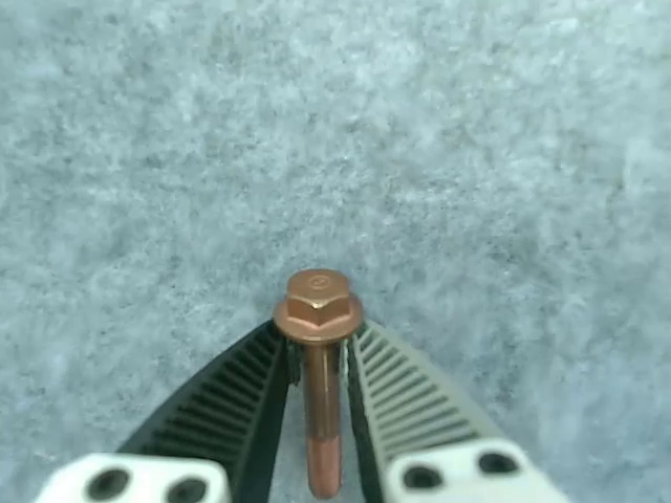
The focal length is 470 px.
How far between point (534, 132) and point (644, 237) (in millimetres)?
41

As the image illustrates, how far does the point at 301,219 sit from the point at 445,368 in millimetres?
61

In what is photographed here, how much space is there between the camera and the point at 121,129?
0.370ft

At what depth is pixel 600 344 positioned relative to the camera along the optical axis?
132mm

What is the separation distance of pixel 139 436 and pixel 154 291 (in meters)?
0.055

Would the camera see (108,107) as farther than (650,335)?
No

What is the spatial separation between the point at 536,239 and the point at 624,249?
23 millimetres

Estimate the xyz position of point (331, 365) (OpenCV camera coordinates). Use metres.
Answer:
(-0.001, 0.028, 0.116)

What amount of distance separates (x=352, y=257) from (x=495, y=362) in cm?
5.3

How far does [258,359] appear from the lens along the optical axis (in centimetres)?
10.8

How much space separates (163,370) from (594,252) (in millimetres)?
124

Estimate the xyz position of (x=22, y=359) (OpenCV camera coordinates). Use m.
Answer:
(-0.093, 0.032, 0.141)

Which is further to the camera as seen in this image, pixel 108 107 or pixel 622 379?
pixel 622 379

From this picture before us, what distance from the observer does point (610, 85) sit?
105mm

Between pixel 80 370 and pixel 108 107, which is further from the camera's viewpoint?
pixel 80 370

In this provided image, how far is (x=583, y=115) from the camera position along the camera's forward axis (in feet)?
0.354

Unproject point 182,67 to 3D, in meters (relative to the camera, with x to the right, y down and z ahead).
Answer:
(-0.034, -0.041, 0.107)

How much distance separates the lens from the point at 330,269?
0.413 feet

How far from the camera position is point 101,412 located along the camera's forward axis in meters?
0.148

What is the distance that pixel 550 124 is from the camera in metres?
0.109

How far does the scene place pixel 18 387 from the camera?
14.5 cm
